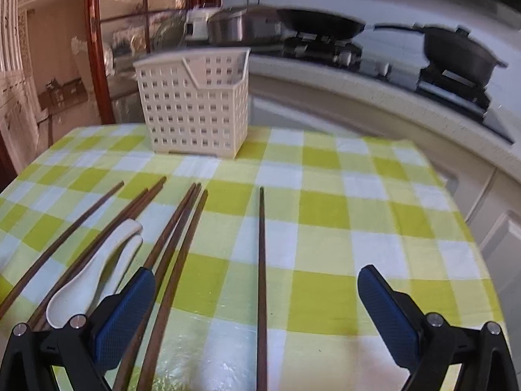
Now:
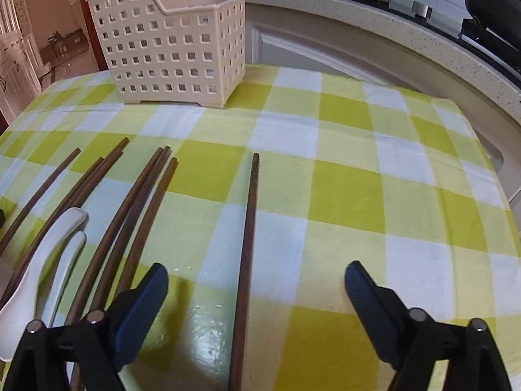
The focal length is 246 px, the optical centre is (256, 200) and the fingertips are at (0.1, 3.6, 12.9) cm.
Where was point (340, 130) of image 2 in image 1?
[317, 171]
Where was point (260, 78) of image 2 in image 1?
[258, 137]
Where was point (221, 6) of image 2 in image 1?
[237, 86]
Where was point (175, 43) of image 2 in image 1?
[202, 110]
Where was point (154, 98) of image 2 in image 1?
[182, 149]
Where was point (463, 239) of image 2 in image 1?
[411, 231]
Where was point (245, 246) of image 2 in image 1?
[260, 241]
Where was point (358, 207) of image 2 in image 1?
[331, 215]
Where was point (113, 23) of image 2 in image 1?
[155, 89]
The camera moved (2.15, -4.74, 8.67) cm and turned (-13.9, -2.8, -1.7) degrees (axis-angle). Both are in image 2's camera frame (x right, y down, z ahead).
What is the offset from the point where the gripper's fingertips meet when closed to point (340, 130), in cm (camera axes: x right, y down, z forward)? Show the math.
Same point in image 1: (317, 171)
Lens distortion: too large to triangulate
Estimated depth ≈ 21.3 cm
Right of the camera ≈ 7.8 cm
Down from the camera ≈ -6.5 cm
Offset = (right, down, depth) - fingertips = (7.8, -6.5, 21.3) - (0.1, 3.6, 12.9) = (7.7, -10.1, 8.4) cm
Between the fingers? no
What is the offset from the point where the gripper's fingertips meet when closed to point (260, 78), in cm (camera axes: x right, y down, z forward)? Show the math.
Same point in image 1: (258, 137)
Lens distortion: large, but it has little effect on this depth
Corrected for the turn = (258, 137) rotated by (13.9, 2.8, 1.7) degrees = (274, 68)
Parallax in x = 274 - 260 = 14 px
Pixels from centre = 274 - 256 = 18 px
Depth = (focal length × move right - pixels from centre × move ahead) / parallax = (246 × 2.15 - 18 × 8.67) / 14 = (528.9 - 156.06) / 14 = 372.84 / 14 = 26.6 cm
Right of the camera ≈ 0.4 cm
Down from the camera ≈ -14.5 cm
Offset = (right, down, depth) - fingertips = (0.4, -14.5, 26.6) - (0.1, 3.6, 12.9) = (0.3, -18.1, 13.7) cm
Between the fingers? no
